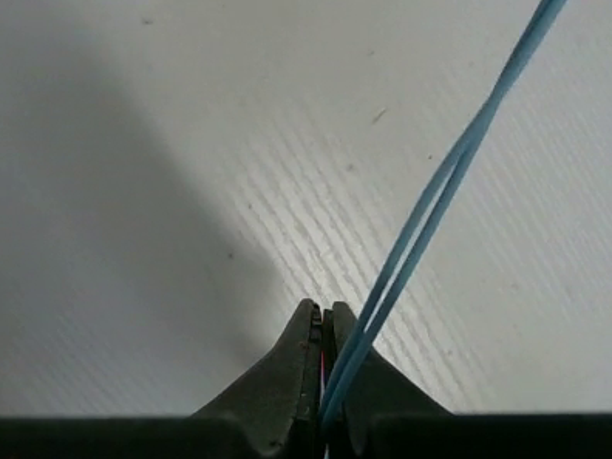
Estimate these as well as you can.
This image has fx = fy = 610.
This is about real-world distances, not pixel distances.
[request] Checking: how far is point [569, 73] from point [572, 285]? Roughly is fine.
[reply] Around 8 centimetres
[request] Estimate, in the real 3D scene, the distance from point [351, 141] to point [513, 30]. Roughly is fine.
[reply] Around 7 centimetres
[request] Could you estimate how far point [572, 285] is from the camera? Roughly is fine.
[reply] Around 22 centimetres
[request] If I'm looking through this camera, how far away is point [569, 73]? Roughly is fine.
[reply] Around 21 centimetres
[request] How far is point [93, 144] from me, looking through this camera? Roughly is fine.
[reply] Around 18 centimetres
[request] Work out how far point [178, 246] is from the camera's viewpoint. Roughly is fine.
[reply] Around 19 centimetres
[request] What is the distance between the camera and point [351, 141]? Roughly is fine.
[reply] Around 20 centimetres
